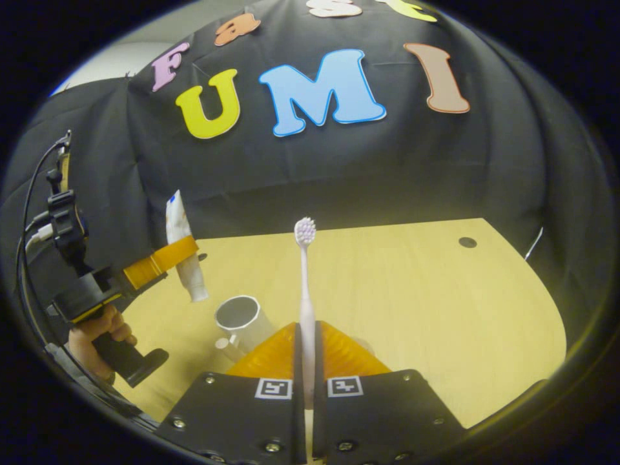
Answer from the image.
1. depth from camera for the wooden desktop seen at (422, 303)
32.3 cm
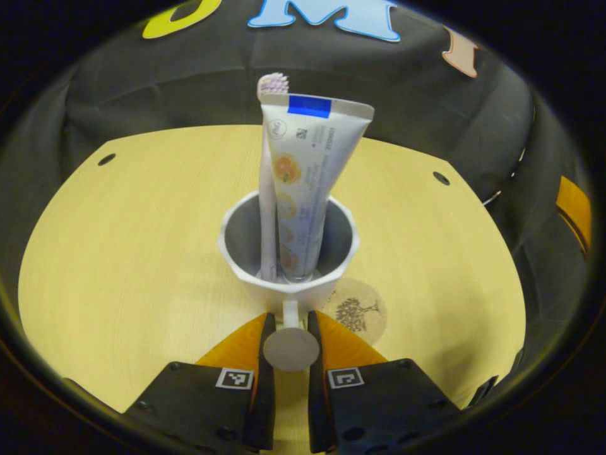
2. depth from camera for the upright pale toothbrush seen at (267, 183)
11.0 cm
